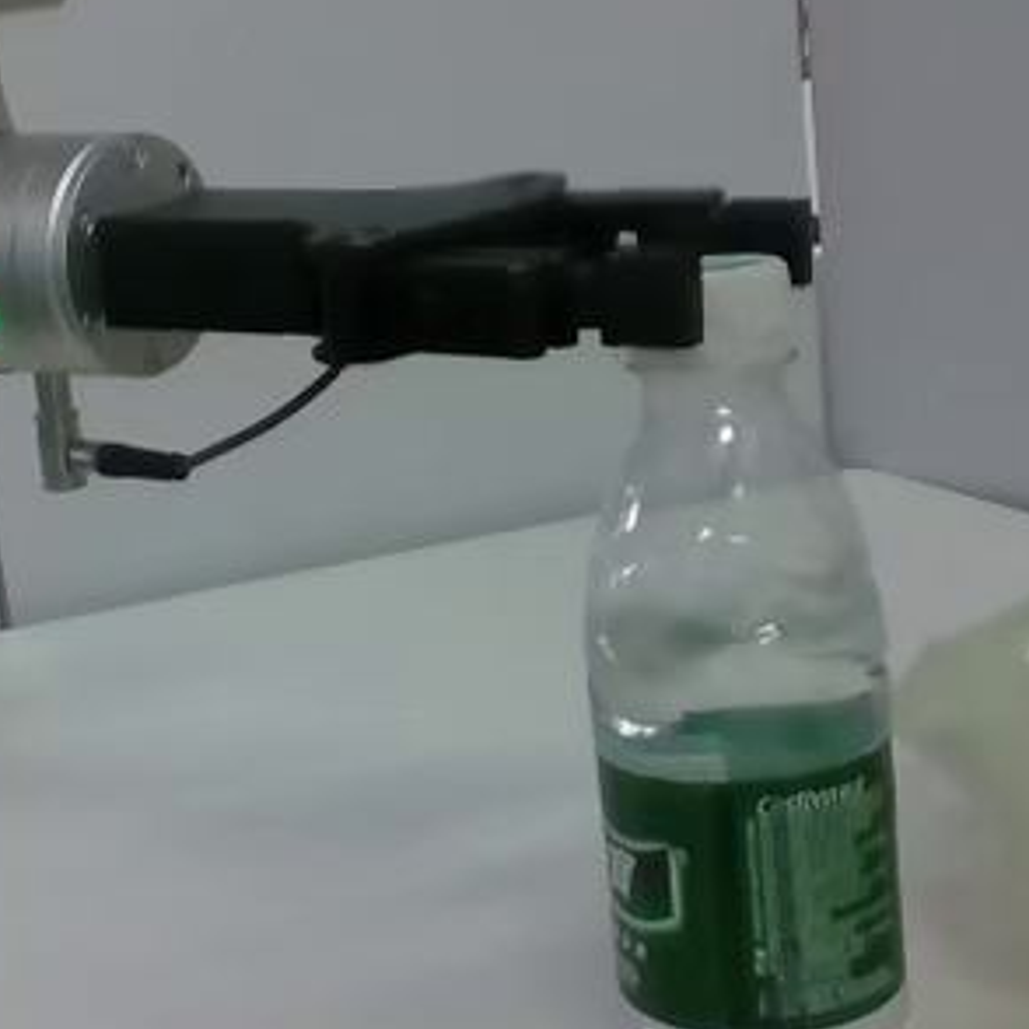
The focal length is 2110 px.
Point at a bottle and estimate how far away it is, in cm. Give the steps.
Pixel: (733, 596)
Endpoints: (595, 721), (888, 703)
Size in the image = √((888 − 595)² + (721 − 703)²) = 294 px
Actual size ≈ 5.7 cm
Distance = focal length × actual size / size in the image = 2110 × 5.7 / 294 = 40.9 cm
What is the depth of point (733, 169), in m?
1.005
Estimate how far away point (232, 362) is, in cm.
93.2
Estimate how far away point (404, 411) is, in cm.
96.7
